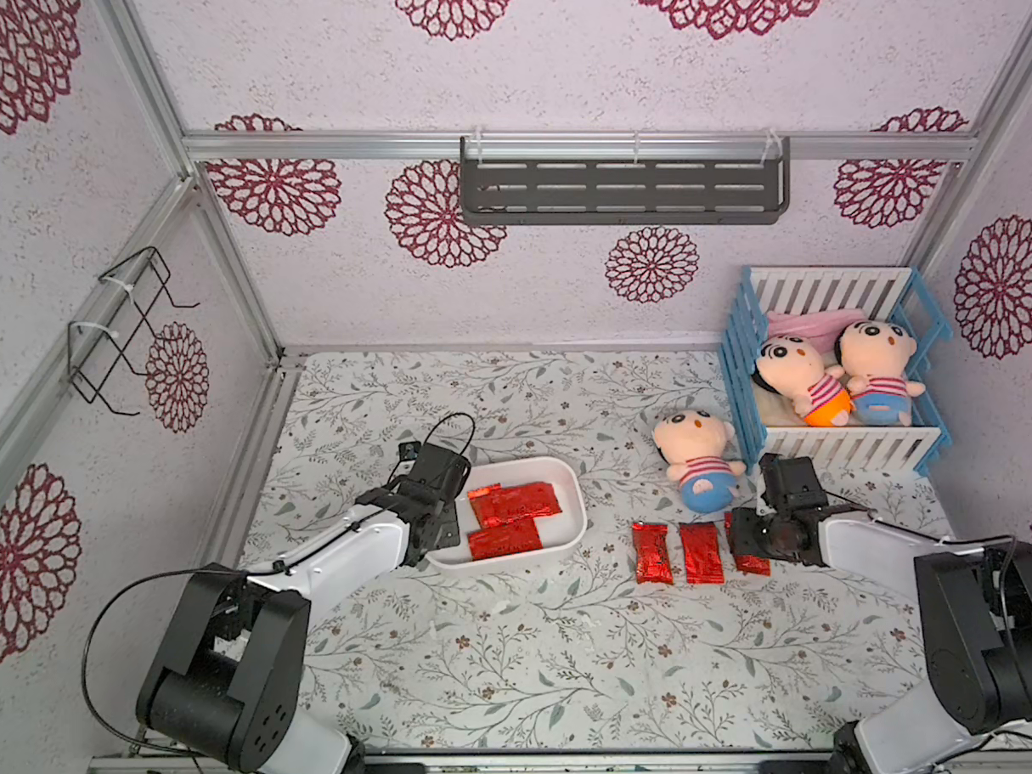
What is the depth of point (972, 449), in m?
0.999
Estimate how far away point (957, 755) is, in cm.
56.0
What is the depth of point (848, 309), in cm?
112.9
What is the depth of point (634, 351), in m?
1.245
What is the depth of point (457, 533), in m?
0.849
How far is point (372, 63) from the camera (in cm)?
87.1
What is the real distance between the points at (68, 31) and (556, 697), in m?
1.013
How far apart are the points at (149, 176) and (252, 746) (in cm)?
81.6
